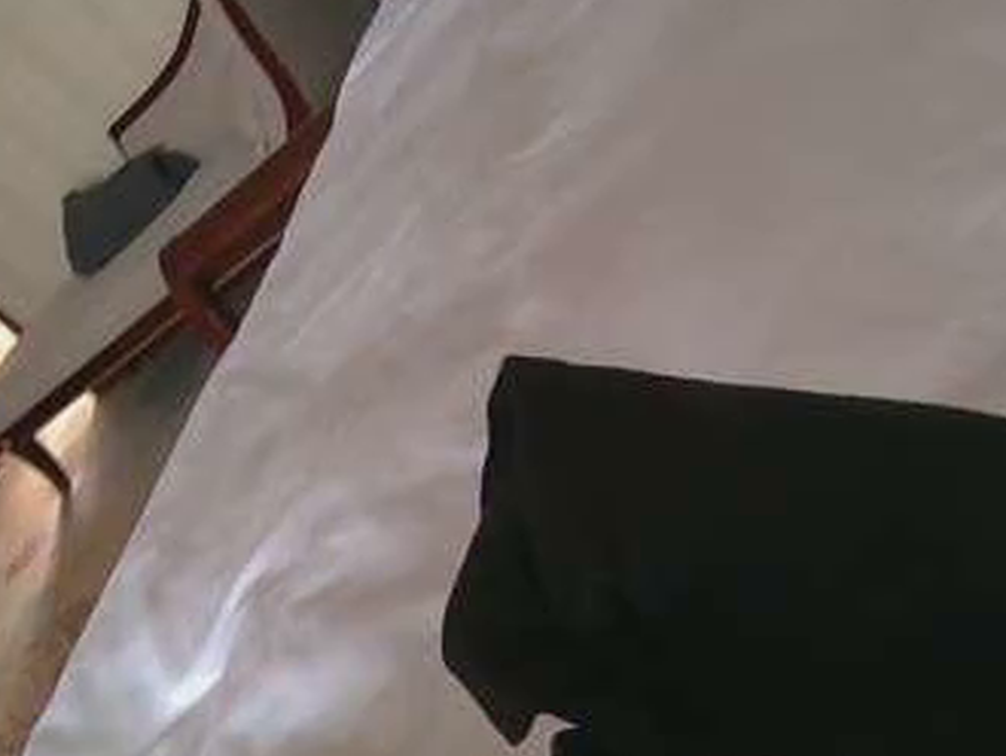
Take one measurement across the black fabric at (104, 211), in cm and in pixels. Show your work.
True span ~ 43.9 cm
Endpoints: (67, 249), (166, 150)
Span in pixels = sqrt((166 - 67)**2 + (249 - 150)**2) = 140 px
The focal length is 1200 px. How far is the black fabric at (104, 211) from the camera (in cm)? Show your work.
Depth = focal length * true span / span in pixels = 1200 * 43.9 / 140 = 376.3 cm
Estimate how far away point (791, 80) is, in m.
0.567
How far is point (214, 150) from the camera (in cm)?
356.6
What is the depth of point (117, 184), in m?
3.544
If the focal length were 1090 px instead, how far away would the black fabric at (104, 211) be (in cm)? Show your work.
Depth = focal length * true span / span in pixels = 1090 * 43.9 / 140 = 341.8 cm
